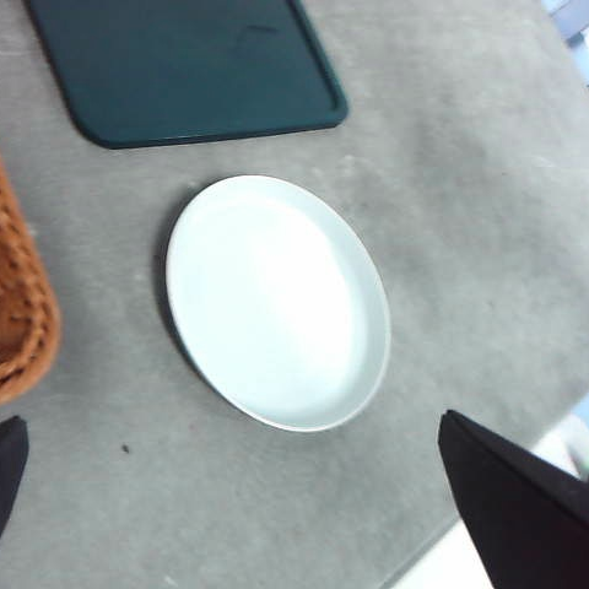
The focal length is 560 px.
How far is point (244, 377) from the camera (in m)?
0.369
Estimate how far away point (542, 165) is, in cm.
70.7
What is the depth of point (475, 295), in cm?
53.9
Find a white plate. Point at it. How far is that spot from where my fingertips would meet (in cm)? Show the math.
Where the fingertips would meet: at (240, 429), depth ~ 12.3 cm
White plate: at (277, 295), depth ~ 40.9 cm
Forward = object depth - fingertip depth = 40.9 - 12.3 = 28.6 cm
Right of the fingertips ~ 3.0 cm
Down from the fingertips ~ -3.0 cm
Distance = sqrt(forward**2 + right**2 + down**2) = sqrt(28.6**2 + 3.0**2 + (-3.0)**2) = 28.9 cm
